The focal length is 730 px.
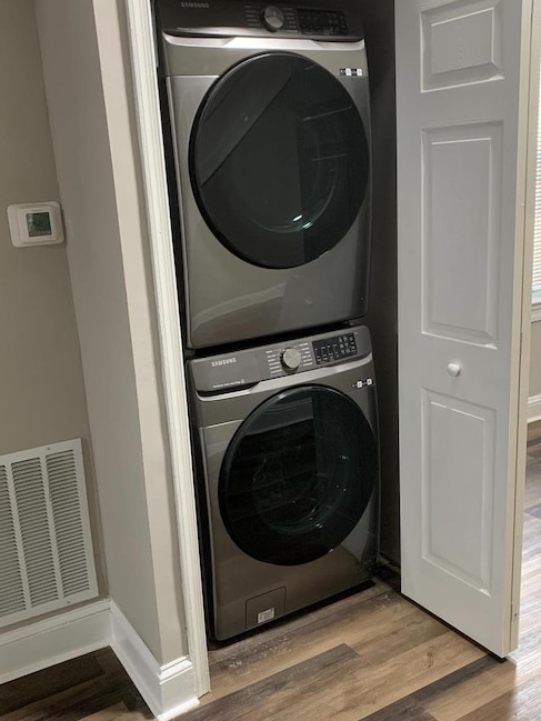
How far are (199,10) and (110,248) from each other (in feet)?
2.10

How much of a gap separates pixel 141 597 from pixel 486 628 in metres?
0.99

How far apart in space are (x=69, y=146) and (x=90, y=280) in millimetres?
343

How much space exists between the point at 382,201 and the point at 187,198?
77 cm

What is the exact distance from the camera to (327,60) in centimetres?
202

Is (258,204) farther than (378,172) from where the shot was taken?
No

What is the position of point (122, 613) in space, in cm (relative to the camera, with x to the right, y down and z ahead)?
(-45, 77, 220)

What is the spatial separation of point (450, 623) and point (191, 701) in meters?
0.83

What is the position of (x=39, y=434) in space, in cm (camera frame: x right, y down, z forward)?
(-67, 22, 209)

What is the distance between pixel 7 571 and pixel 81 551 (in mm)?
223

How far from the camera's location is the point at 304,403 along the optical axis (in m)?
2.17

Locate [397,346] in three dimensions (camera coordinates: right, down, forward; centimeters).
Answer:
(42, -5, 241)

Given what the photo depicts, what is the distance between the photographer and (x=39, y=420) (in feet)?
6.83

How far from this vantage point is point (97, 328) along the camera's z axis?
193cm

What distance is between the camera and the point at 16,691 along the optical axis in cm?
209

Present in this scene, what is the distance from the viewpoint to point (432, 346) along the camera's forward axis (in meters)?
2.10

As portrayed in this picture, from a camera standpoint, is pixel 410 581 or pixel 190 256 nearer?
pixel 190 256

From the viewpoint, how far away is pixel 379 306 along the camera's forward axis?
2.46 meters

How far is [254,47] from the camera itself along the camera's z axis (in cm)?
189

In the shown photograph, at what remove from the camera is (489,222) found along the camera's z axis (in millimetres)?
1851

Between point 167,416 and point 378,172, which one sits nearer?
point 167,416
